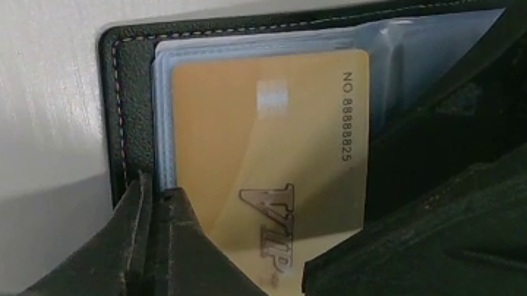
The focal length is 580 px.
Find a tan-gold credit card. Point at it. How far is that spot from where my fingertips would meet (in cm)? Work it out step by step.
Where the fingertips would meet: at (165, 201), depth ~ 14.9 cm
Tan-gold credit card: at (268, 129), depth ~ 14.8 cm
Ahead = object depth - fingertip depth = 14.8 - 14.9 = -0.1 cm
Right of the fingertips ~ 2.7 cm
Down from the fingertips ~ -1.8 cm
Straight-line distance = sqrt(ahead**2 + right**2 + down**2) = sqrt((-0.1)**2 + 2.7**2 + (-1.8)**2) = 3.2 cm
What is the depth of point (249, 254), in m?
0.155
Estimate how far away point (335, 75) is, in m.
0.148
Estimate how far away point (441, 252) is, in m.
0.124
